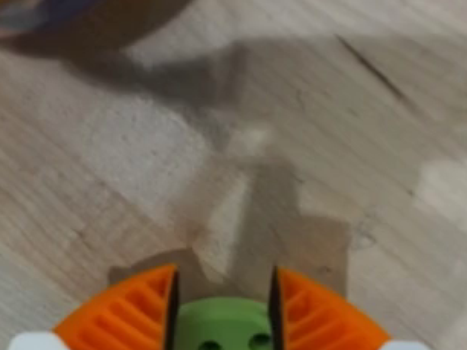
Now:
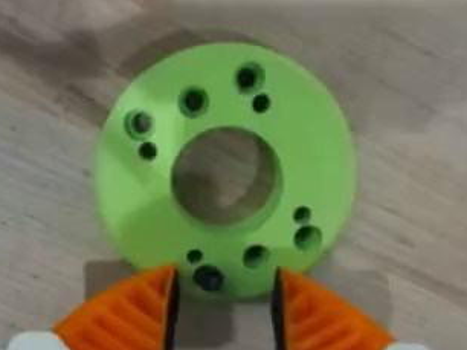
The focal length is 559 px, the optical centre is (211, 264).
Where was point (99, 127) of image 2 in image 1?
hidden
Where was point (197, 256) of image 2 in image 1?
out of view
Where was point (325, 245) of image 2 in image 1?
out of view
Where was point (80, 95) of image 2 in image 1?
hidden
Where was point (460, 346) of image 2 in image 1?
out of view
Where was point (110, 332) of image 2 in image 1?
on the gripper
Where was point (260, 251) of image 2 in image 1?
out of view
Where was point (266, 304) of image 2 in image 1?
out of view
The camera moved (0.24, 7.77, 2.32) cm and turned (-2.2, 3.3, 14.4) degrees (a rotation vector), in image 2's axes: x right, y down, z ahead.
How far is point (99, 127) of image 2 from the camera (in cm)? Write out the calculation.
Match in image 1: hidden, so can't triangulate
Estimated depth ≈ 20.2 cm
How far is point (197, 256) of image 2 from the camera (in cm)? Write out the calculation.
Match in image 1: out of view, so can't triangulate
Estimated depth ≈ 20.1 cm
